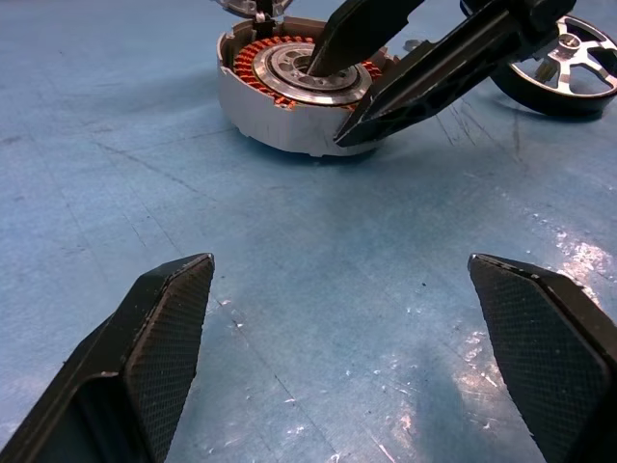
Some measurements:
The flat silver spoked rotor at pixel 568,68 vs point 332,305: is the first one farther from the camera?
yes
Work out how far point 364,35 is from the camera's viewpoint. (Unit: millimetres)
168 millimetres
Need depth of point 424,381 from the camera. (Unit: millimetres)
106 millimetres
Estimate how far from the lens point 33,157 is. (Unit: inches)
6.9 inches
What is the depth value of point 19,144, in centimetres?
18.4 centimetres
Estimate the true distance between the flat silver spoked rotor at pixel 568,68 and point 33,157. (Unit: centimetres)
30.0 centimetres
